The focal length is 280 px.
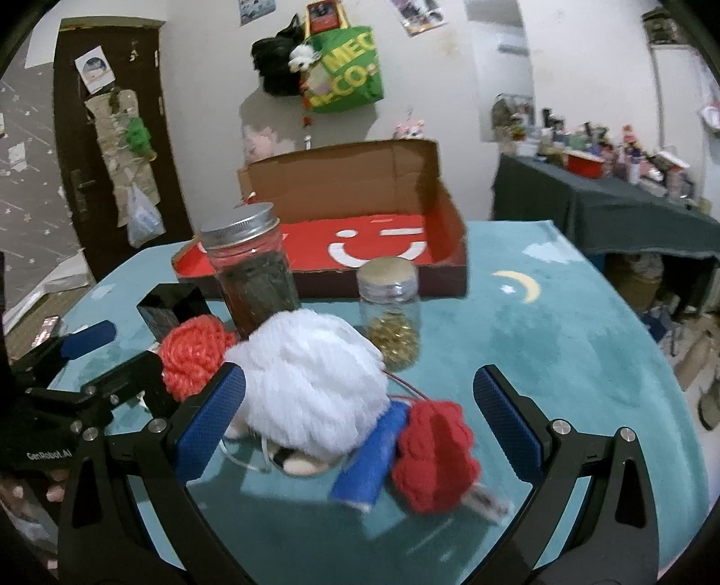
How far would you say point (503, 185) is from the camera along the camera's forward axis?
107.5cm

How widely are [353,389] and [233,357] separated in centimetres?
7.4

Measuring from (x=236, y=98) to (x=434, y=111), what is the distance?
1001 millimetres

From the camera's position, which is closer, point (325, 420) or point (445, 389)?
point (325, 420)

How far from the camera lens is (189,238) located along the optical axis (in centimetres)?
157.1

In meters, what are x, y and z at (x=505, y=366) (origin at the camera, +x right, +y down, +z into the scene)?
(0.114, 0.062, 0.188)

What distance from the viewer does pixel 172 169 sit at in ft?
4.355

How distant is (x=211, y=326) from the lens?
0.185 metres

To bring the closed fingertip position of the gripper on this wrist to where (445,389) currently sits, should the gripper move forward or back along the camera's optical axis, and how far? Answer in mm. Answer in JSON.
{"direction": "forward", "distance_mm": 52}

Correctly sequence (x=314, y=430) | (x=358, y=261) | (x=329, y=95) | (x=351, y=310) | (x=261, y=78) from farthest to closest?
(x=261, y=78) → (x=329, y=95) → (x=358, y=261) → (x=351, y=310) → (x=314, y=430)

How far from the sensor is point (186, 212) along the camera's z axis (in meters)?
1.522

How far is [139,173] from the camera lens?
3.433 feet

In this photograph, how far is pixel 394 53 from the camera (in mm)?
908

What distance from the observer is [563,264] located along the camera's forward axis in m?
0.293

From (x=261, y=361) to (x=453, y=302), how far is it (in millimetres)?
197

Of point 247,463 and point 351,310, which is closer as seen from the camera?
point 247,463

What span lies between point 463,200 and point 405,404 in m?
1.291

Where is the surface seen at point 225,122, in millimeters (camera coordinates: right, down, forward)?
(-718, -894, 1189)

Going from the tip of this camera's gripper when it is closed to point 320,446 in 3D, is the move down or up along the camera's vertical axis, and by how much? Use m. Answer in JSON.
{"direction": "down", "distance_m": 0.041}

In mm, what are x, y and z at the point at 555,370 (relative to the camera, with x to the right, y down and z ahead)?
(156, 65, 171)

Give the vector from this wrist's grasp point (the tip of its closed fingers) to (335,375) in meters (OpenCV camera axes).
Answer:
(-0.011, 0.003, -0.009)

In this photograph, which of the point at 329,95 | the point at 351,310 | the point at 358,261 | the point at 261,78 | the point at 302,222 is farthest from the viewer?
the point at 261,78

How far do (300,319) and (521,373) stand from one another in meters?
0.165

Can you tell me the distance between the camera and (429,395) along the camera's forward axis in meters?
0.180

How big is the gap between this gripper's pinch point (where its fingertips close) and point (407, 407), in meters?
0.058

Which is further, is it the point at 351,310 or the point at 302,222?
the point at 302,222

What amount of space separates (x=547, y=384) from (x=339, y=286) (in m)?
0.211
